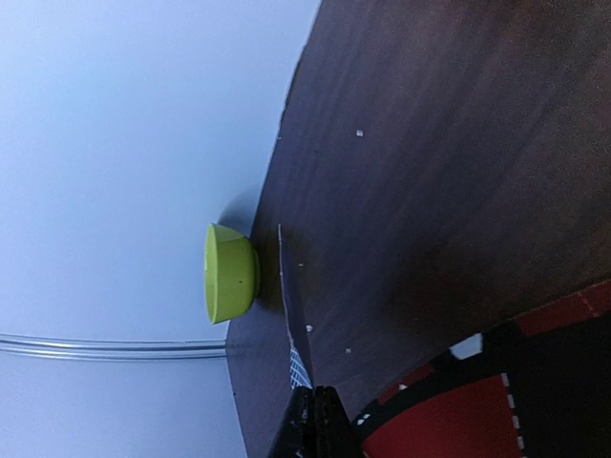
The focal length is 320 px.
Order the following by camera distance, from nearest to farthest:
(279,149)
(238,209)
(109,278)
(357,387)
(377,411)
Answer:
(377,411), (357,387), (279,149), (238,209), (109,278)

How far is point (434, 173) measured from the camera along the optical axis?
4.84 inches

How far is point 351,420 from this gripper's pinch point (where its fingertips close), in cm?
9.6

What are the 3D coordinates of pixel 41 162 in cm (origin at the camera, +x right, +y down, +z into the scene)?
(-28.8, -6.8, 26.0)

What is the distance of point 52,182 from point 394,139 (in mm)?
353

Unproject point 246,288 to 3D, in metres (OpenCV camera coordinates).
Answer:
(-0.063, 0.062, 0.316)

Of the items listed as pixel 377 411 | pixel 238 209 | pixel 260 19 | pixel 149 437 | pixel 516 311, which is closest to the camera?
pixel 516 311

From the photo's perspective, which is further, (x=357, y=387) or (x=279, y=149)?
(x=279, y=149)

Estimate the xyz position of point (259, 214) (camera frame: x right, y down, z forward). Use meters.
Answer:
(-0.057, -0.013, 0.358)

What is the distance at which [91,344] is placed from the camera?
49.5 centimetres

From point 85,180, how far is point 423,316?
0.350 meters

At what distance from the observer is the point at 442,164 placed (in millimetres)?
119

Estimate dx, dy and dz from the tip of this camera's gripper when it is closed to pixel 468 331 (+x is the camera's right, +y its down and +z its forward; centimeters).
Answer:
(5.5, -1.7, 1.1)

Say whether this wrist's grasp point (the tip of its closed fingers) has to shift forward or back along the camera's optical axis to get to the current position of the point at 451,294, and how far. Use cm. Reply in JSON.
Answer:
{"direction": "forward", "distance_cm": 2.0}

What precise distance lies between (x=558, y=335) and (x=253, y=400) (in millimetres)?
380

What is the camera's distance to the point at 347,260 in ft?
0.602

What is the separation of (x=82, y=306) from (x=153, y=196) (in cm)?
26.9

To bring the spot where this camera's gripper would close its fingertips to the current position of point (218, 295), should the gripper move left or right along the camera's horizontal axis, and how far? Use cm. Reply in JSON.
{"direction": "left", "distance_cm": 9.0}

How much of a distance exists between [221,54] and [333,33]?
10.5cm

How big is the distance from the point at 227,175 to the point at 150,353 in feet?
1.376

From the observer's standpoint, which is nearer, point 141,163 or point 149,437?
point 141,163

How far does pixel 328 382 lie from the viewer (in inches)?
7.64

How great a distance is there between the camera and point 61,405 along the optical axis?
404 mm

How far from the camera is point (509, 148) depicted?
3.55 inches

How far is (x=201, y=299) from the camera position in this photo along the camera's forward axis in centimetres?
48.2

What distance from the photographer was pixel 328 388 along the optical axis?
0.286 feet

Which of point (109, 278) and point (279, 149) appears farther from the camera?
point (109, 278)
